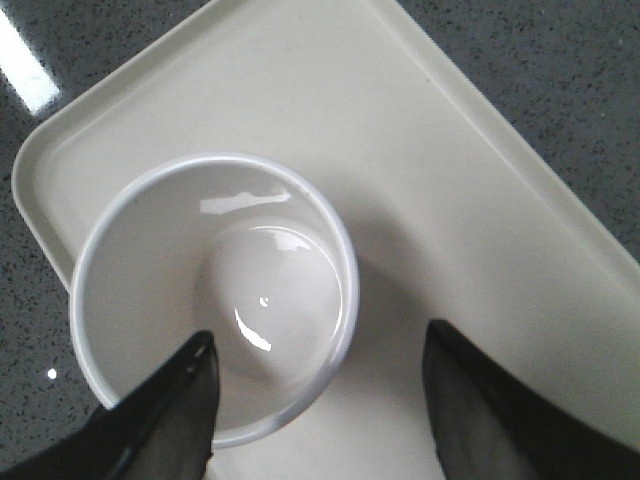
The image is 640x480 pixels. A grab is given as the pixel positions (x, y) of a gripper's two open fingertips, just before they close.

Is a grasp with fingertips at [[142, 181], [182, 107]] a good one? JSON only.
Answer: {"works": false, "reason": "finger_hits_object"}

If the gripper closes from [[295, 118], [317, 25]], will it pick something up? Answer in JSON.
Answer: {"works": false, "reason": "misses"}

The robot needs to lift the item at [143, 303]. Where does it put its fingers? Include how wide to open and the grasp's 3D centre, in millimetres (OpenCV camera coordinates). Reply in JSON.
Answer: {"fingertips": [[263, 243], [294, 144]], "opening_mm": 42, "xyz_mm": [-15, -14, 196]}

